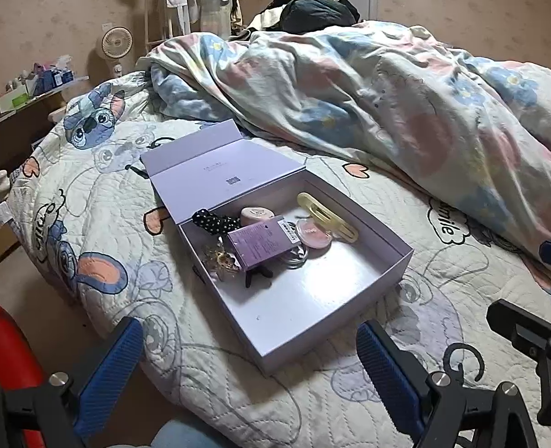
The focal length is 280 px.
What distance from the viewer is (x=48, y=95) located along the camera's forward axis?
0.958 m

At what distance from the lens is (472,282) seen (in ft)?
1.166

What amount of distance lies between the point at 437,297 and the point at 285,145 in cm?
45.3

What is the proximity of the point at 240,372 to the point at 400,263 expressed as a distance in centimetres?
21.8

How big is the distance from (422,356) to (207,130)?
576mm

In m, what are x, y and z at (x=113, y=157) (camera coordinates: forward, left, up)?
(0.581, 0.384, 0.167)

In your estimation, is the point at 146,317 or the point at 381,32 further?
the point at 381,32

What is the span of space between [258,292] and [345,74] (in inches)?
19.66

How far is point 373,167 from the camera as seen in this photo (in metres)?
0.559

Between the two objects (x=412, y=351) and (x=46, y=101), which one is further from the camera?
(x=46, y=101)

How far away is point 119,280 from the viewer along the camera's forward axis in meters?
0.336

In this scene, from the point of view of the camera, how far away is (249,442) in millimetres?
217

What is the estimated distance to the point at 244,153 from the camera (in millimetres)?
532

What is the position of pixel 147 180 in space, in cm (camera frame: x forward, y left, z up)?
(51.6, 25.4, 9.0)

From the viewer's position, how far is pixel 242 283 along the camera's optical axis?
1.175ft

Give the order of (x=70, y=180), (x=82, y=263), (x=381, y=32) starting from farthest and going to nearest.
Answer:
(x=381, y=32), (x=70, y=180), (x=82, y=263)

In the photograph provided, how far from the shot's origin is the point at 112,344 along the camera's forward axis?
0.080 m

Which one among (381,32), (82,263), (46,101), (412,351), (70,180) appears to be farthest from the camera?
(46,101)

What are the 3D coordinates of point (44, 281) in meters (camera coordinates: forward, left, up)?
(0.895, 1.002, -0.238)

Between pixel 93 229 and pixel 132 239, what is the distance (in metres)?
0.081

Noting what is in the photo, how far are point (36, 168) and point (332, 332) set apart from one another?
2.276 ft

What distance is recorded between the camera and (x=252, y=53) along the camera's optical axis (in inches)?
25.95

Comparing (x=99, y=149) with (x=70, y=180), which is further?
(x=99, y=149)
